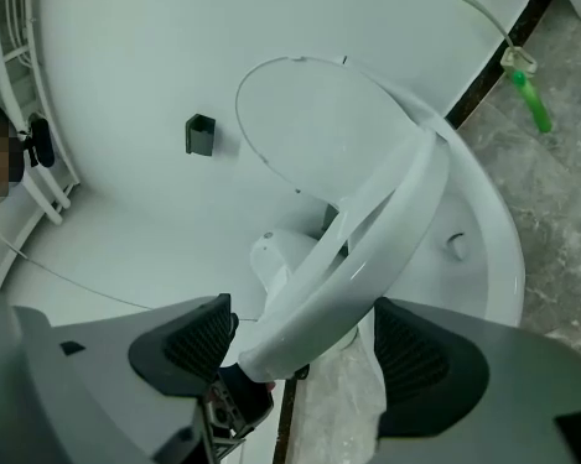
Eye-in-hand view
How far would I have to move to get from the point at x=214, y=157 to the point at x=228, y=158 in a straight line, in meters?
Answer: approx. 0.082 m
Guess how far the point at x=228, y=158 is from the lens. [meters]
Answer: approx. 0.932 m
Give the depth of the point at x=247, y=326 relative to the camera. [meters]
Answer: approx. 1.421 m
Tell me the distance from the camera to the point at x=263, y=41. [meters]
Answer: approx. 0.460 m
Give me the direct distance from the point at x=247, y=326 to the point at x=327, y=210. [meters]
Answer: approx. 1.099 m
